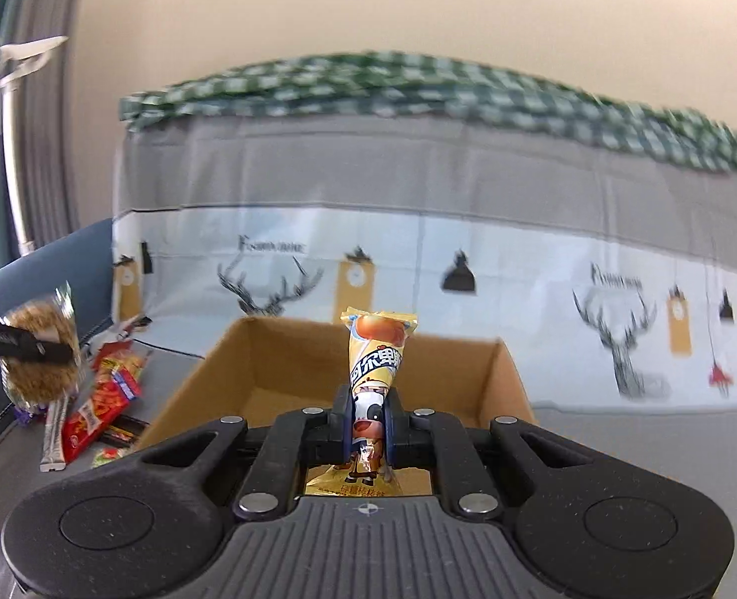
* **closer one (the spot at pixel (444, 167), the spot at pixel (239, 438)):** spot at pixel (239, 438)
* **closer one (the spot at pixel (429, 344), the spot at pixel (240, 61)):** spot at pixel (429, 344)
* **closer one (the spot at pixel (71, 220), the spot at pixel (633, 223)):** spot at pixel (633, 223)
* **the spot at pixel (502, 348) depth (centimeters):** 36.4
